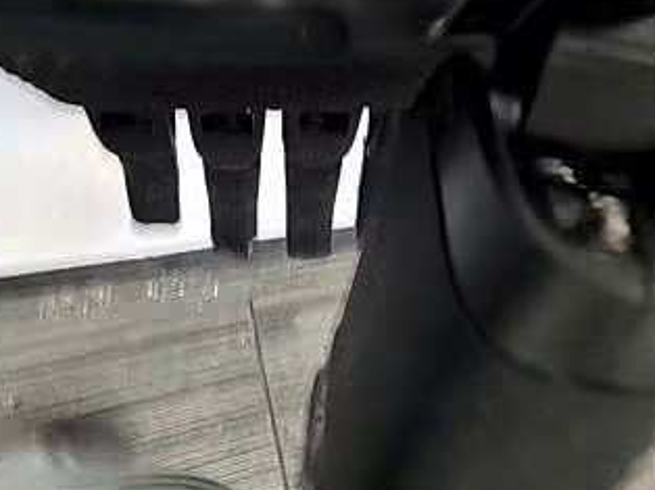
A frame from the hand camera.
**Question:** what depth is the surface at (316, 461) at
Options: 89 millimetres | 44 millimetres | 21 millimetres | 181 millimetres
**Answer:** 89 millimetres

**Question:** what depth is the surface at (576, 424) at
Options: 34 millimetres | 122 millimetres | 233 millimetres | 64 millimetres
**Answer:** 64 millimetres

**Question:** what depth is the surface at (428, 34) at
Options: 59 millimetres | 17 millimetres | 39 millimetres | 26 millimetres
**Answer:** 59 millimetres

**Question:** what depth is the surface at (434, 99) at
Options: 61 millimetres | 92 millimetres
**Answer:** 61 millimetres

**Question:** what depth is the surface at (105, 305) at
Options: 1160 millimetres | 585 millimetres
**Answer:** 585 millimetres

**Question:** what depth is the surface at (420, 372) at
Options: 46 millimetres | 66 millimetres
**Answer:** 66 millimetres

